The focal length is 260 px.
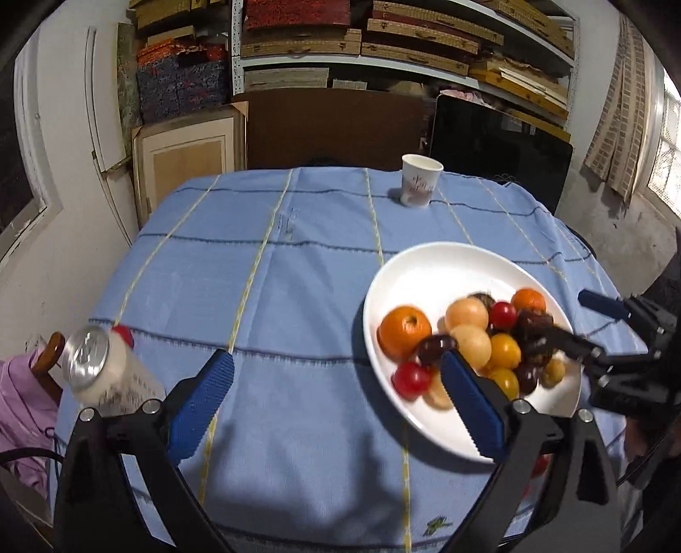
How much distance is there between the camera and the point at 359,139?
1098 millimetres

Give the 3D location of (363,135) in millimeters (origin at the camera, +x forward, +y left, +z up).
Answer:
(1089, -126, 677)

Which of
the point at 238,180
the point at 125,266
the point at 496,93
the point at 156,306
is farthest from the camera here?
the point at 496,93

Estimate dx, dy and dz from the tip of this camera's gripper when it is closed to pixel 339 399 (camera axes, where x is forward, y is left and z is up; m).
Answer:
(0.071, -0.003, -0.063)

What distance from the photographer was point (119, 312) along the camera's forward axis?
23.3 cm

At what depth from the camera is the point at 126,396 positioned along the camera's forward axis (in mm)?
128

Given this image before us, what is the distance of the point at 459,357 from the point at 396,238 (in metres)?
0.291

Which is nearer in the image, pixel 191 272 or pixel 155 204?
pixel 191 272

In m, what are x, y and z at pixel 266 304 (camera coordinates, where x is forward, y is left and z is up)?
(0.269, 0.074, -0.025)

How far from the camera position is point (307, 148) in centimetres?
110.7

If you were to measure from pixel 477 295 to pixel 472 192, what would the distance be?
376mm

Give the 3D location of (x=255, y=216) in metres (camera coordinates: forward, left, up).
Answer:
(0.394, 0.129, 0.102)

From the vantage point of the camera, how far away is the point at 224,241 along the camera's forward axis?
1.121 ft

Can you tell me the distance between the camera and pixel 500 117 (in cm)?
91.9

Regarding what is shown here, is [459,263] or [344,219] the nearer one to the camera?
[459,263]

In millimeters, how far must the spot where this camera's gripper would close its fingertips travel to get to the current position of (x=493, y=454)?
91

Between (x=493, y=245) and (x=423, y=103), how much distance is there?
1.004 m

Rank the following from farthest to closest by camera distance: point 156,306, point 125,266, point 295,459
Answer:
1. point 125,266
2. point 156,306
3. point 295,459

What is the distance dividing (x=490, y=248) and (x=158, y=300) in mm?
482

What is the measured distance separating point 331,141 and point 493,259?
103.7 cm

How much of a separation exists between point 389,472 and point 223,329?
20.0cm

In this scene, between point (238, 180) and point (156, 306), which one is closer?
point (156, 306)

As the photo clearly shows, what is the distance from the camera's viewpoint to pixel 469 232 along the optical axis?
1.315 feet

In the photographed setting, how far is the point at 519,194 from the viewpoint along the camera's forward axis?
0.545m

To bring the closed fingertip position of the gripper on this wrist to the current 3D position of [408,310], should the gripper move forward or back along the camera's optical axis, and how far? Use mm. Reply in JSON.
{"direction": "forward", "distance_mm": 80}

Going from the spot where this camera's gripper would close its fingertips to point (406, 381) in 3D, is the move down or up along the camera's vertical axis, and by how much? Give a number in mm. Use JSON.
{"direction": "down", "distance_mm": 39}

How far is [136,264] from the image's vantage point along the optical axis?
0.287 metres
